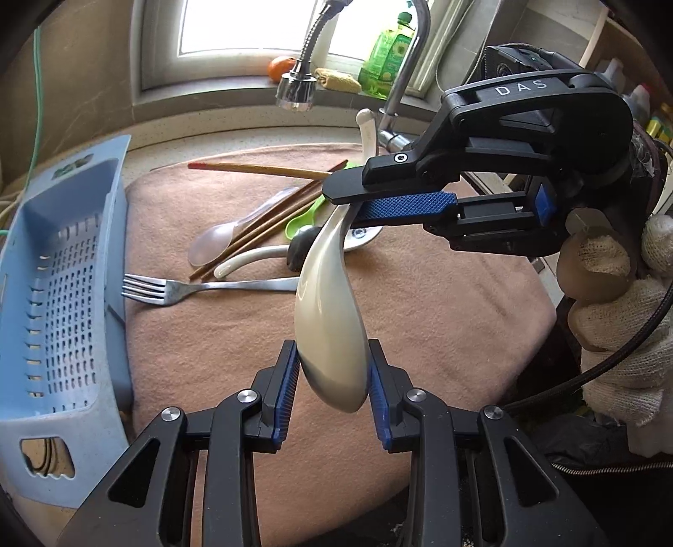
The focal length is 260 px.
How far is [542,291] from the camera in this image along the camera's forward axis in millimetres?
324

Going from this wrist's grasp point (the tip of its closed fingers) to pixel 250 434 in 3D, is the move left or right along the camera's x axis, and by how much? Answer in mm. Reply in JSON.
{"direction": "left", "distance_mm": 24}

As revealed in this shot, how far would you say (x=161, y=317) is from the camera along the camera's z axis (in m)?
0.17

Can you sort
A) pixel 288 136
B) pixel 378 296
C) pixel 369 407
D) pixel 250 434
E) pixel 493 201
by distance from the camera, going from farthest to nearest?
1. pixel 288 136
2. pixel 378 296
3. pixel 369 407
4. pixel 493 201
5. pixel 250 434

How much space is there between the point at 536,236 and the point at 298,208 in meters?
0.23

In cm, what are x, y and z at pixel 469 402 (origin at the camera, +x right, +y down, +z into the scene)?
(12.9, 11.4, 19.8)

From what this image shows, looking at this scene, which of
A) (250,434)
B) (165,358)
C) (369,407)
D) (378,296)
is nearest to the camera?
(250,434)

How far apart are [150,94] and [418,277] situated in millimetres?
565

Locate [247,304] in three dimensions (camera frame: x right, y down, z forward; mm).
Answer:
(-68, 19, 201)

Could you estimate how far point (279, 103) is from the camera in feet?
0.88

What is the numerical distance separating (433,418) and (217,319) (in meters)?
0.17

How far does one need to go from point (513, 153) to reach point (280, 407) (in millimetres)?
120

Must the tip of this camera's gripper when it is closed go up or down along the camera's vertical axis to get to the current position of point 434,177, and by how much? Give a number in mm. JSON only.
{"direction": "up", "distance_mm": 75}

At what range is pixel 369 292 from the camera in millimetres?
238

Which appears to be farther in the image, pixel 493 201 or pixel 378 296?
pixel 378 296

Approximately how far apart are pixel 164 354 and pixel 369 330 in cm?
16.8

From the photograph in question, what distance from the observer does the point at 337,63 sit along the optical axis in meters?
0.50

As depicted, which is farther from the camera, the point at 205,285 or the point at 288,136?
the point at 288,136

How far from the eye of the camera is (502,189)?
533 mm

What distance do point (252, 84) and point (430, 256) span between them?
1.493 ft

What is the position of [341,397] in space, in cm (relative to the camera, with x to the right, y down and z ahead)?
(0.4, 4.8, 9.9)

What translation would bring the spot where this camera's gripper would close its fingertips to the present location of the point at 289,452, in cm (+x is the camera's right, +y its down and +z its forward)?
(-2.9, 8.4, 1.7)

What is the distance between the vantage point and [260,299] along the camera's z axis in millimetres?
207

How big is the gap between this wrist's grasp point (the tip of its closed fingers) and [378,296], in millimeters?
117

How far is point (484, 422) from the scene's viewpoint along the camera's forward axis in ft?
0.20

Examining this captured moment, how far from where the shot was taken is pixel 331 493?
137 mm

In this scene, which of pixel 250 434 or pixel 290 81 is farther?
pixel 290 81
